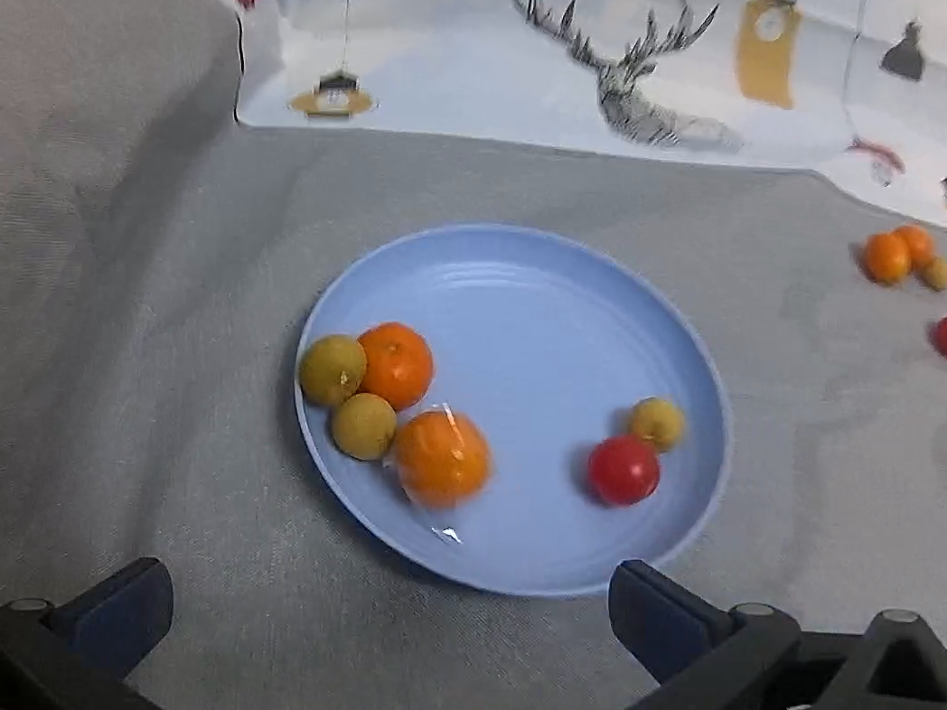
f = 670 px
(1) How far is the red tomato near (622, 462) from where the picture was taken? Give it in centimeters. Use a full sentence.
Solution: The distance between the lens and the red tomato near (622, 462) is 26.8 centimeters.
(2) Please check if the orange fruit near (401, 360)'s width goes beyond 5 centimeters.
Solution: No.
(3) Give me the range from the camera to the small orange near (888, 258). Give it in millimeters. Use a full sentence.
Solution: The small orange near (888, 258) lies at roughly 381 millimeters from the camera.
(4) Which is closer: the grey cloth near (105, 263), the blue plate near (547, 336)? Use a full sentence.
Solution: Weighing the grey cloth near (105, 263) against the blue plate near (547, 336) for camera distance, the nearer is the grey cloth.
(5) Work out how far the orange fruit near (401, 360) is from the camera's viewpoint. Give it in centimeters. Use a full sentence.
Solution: The z-distance from the camera to the orange fruit near (401, 360) is 28.3 centimeters.
